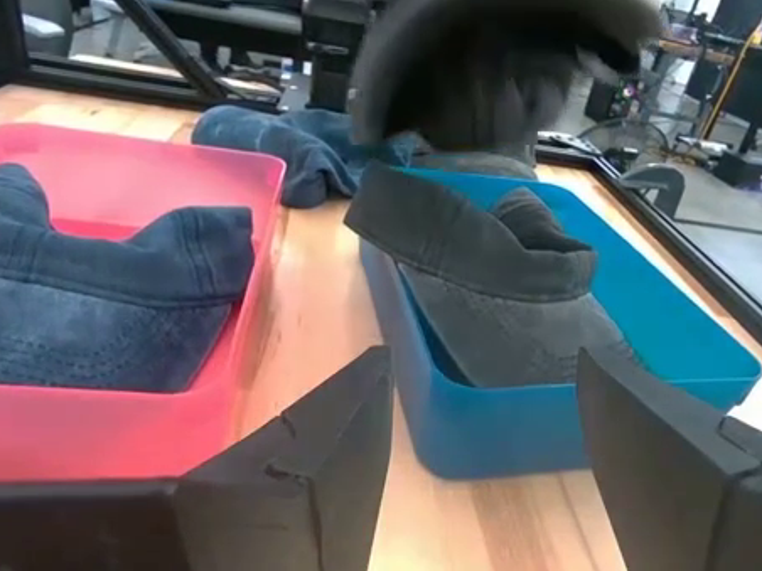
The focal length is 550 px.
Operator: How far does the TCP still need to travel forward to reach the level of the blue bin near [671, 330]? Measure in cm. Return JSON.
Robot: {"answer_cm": 21.5}
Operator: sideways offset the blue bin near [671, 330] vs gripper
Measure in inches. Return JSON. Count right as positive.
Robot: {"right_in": 5.3}
